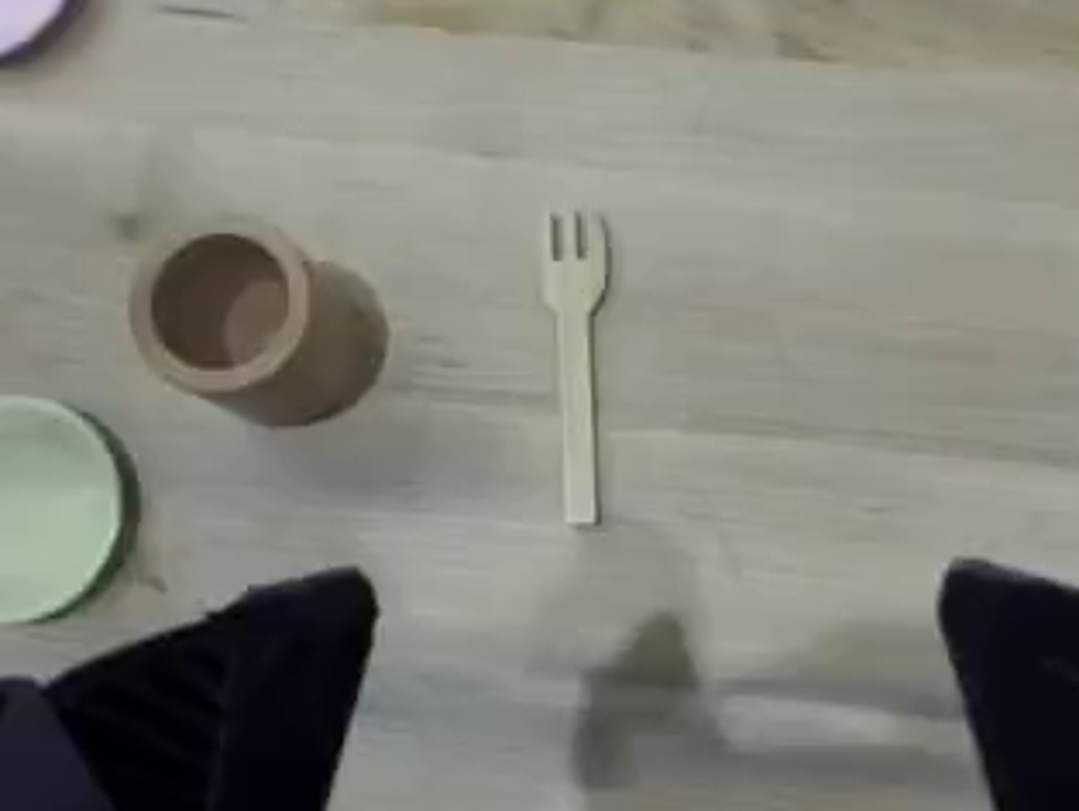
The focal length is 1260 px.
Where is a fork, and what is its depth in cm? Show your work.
Position in the image: (579, 403)
Edge pixels: (575, 211), (575, 524)
Size in the image = 524 - 211 = 313 px
Physical size ~ 11.1 cm
Depth = focal length * physical size / size in the image = 1260 * 11.1 / 313 = 44.7 cm
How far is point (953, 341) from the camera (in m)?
0.431
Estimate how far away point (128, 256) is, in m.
0.454
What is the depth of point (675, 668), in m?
0.424
